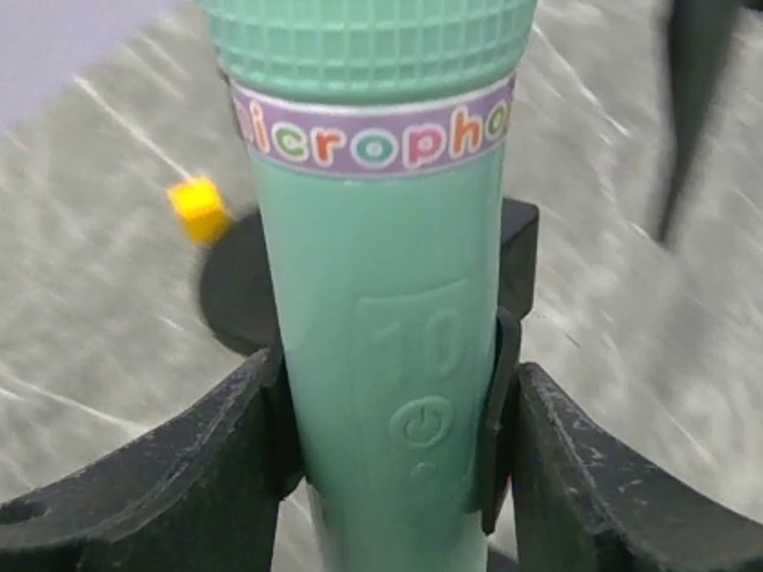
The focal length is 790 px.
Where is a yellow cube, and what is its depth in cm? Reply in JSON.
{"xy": [195, 195], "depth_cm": 47.9}
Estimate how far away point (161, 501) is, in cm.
8.1
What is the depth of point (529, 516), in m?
0.122
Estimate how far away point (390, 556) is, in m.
0.133
